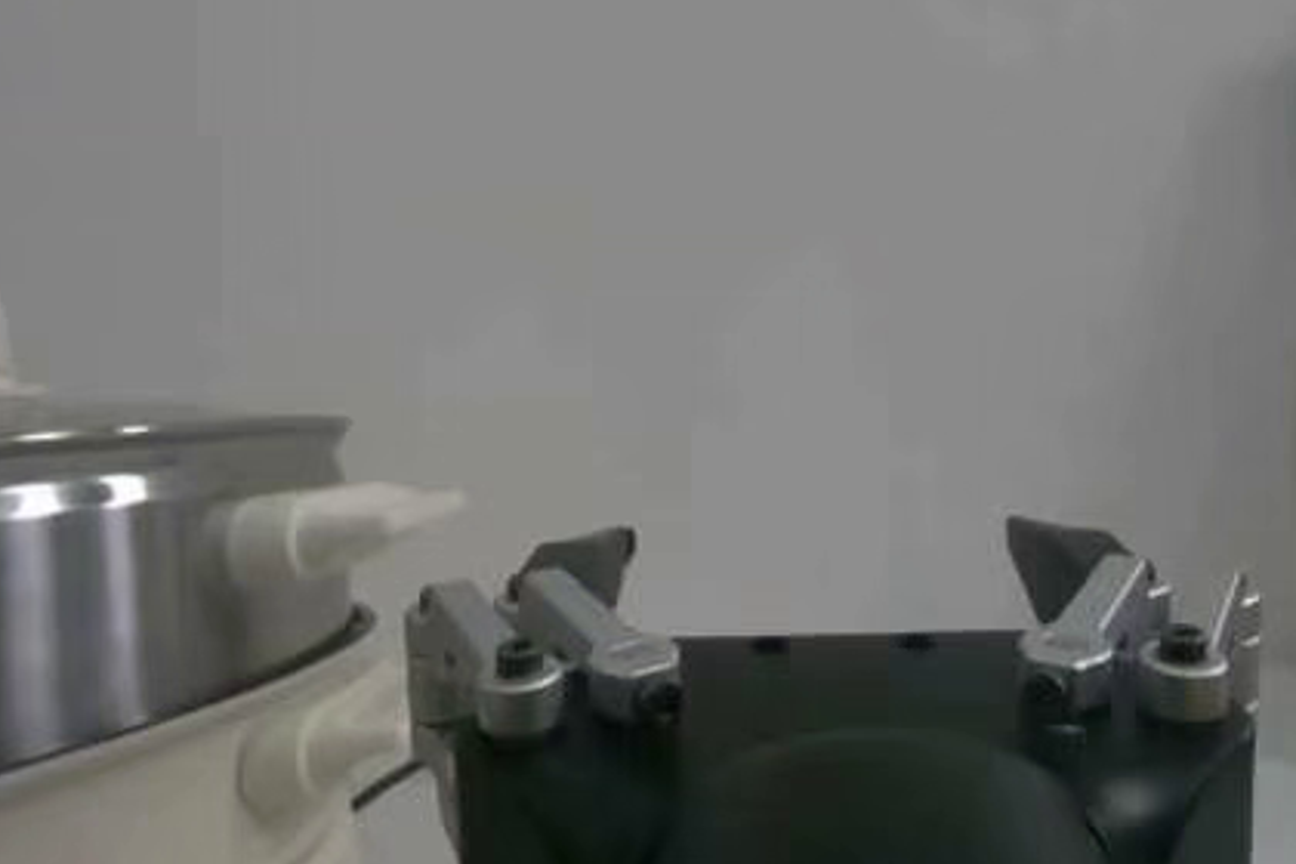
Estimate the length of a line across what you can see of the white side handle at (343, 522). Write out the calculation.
True span ≈ 2.3 cm
Edges: (339, 487), (350, 566)
Span in the image = √((350 − 339)² + (566 − 487)²) = 80 px
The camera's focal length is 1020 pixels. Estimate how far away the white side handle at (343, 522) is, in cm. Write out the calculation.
Distance from the camera = focal length × true span / span in the image = 1020 × 2.3 / 80 = 29.3 cm
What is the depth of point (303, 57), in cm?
64.3
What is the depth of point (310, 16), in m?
0.644
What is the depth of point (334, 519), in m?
0.282
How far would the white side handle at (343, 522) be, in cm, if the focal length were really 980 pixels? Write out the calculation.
Distance from the camera = focal length × true span / span in the image = 980 × 2.3 / 80 = 28.2 cm
